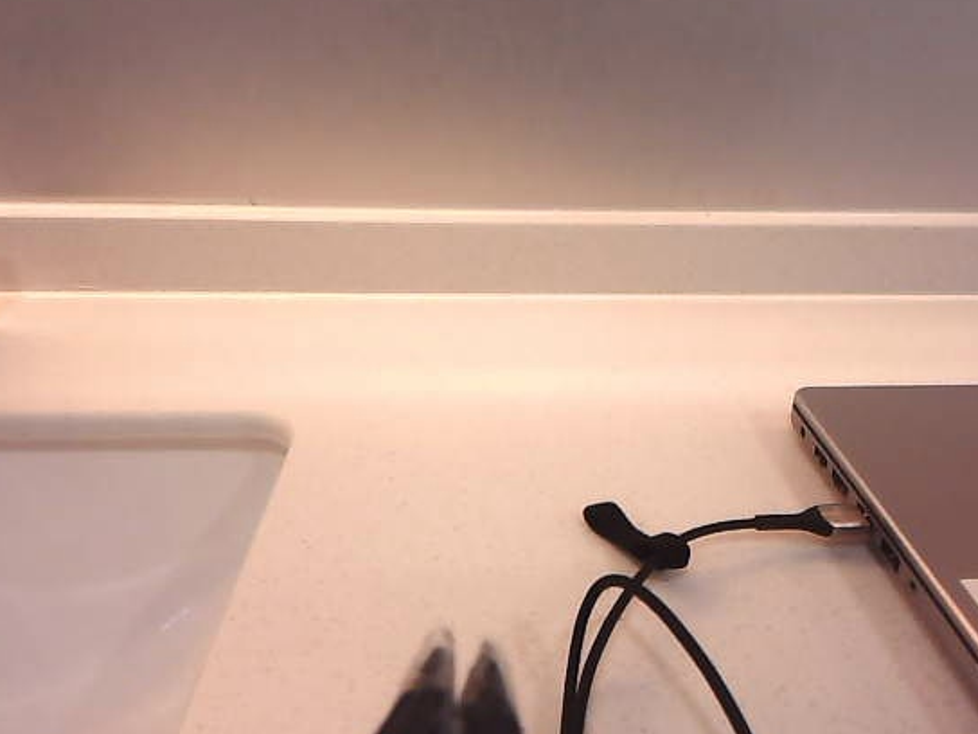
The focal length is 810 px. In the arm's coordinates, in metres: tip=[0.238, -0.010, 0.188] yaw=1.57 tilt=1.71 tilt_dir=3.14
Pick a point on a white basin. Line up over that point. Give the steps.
White basin: pixel (94, 565)
Spot straight below the gripper: below the image
Error right in the image: about -0.147 m
Error up in the image: about 0.167 m
Image right, in the arm's axes = (cos(yaw), sin(yaw)) = (cos(1.57), sin(1.57)) = (0.001, 1.000)
Image up, in the arm's axes = (-sin(yaw), cos(yaw)) = (-1.000, 0.001)
Move = error right * image right + error up * image up = -0.147 * (0.001, 1.000) + 0.167 * (-1.000, 0.001) = (-0.167, -0.147) m
Goal = tip + move = (0.238, -0.010) + (-0.167, -0.147) = (0.071, -0.157) m
Length of the move = sqrt((-0.167)^2 + (-0.147)^2) = 0.222 m
Lined up to begin with (within 0.02 m)? 0.222 >= 0.02, so no
